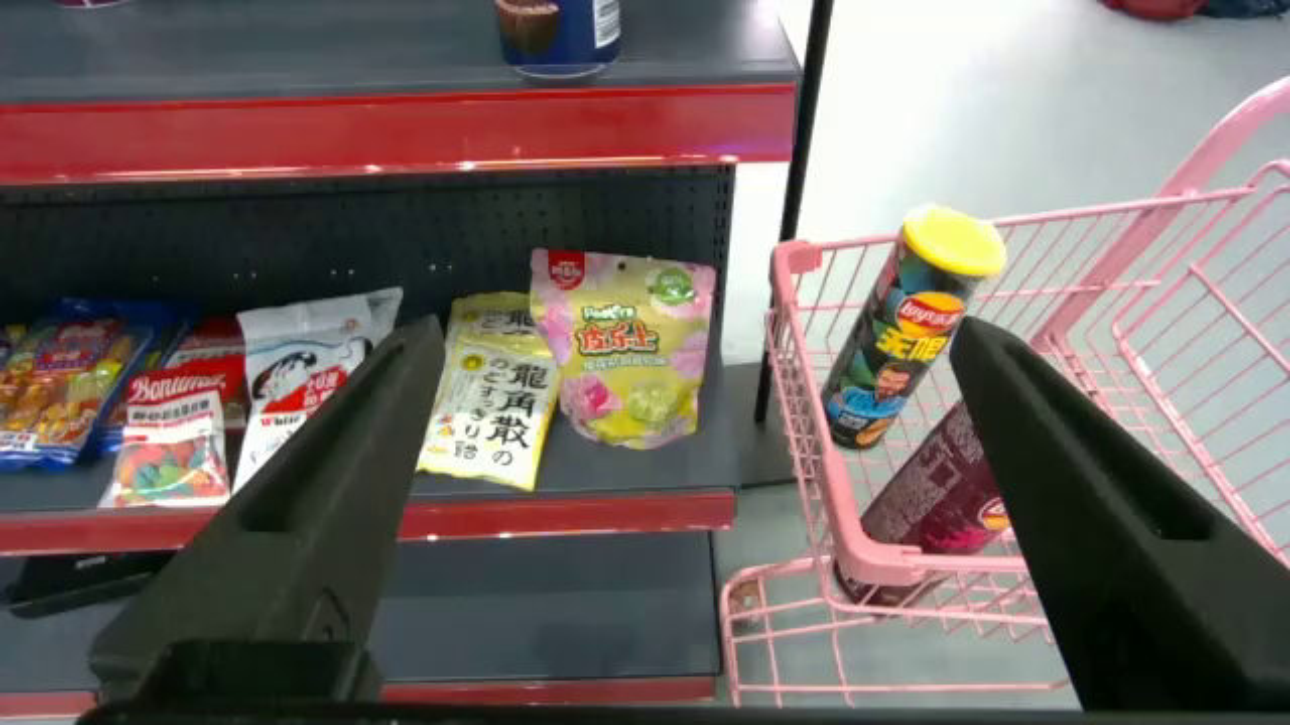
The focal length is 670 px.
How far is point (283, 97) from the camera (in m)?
0.35
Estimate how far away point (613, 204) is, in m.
0.74
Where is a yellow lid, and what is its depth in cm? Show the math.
Location: (956, 240)
Edge pixels: (903, 224), (1006, 260)
Span in pixels = √((1006 - 903)² + (260 - 224)²) = 109 px
True span ≈ 6.6 cm
Distance from the camera = focal length · true span / span in pixels = 670 · 6.6 / 109 = 40.6 cm
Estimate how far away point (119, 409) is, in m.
0.72
